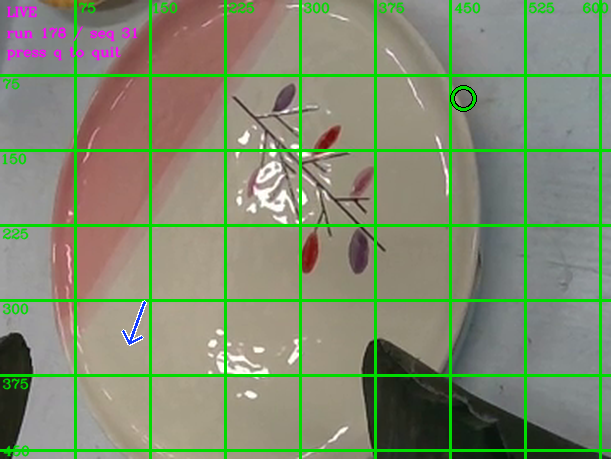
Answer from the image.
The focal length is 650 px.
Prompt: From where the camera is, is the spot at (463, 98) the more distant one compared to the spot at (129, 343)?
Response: No

